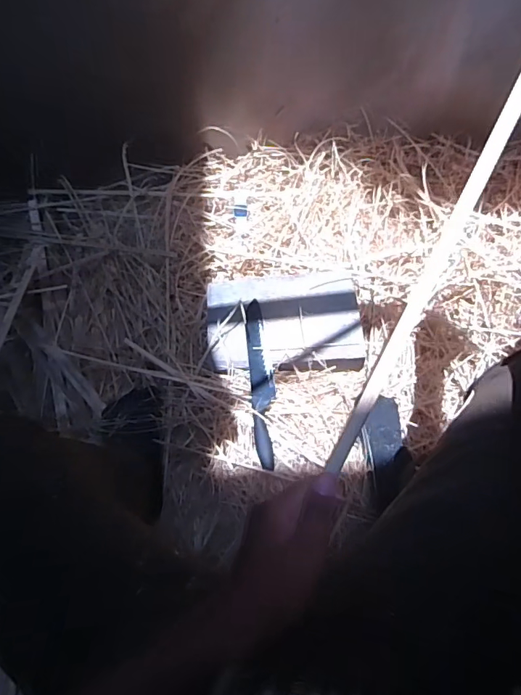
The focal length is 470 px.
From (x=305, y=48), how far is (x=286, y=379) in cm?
62.3

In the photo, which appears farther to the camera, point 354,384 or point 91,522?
point 354,384

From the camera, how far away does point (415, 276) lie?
965mm

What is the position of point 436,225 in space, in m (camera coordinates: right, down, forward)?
(0.367, -0.255, 0.971)

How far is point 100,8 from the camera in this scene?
2.832ft

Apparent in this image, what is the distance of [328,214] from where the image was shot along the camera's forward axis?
101.1cm

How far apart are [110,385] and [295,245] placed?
1.547 feet

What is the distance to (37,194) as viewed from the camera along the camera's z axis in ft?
3.53

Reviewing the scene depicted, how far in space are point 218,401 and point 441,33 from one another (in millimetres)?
806

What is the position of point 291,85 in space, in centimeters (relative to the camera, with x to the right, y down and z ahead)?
(6.3, -53.3, 95.0)

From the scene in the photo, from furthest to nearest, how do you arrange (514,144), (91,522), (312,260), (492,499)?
(514,144)
(312,260)
(91,522)
(492,499)

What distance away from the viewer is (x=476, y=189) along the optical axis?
370 mm

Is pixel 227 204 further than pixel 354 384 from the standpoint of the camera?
Yes

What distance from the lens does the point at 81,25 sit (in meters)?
0.89

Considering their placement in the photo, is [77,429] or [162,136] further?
[162,136]

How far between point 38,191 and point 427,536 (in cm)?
107.1

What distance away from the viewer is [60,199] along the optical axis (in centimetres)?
106.6

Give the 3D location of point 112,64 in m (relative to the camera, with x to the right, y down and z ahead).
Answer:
(-0.299, -0.573, 0.943)

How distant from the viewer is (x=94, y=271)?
0.99 meters

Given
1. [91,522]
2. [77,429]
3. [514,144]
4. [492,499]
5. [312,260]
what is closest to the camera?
[492,499]

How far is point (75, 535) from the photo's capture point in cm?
61.8

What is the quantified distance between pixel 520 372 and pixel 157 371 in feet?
2.08

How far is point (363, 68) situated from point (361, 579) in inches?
36.24
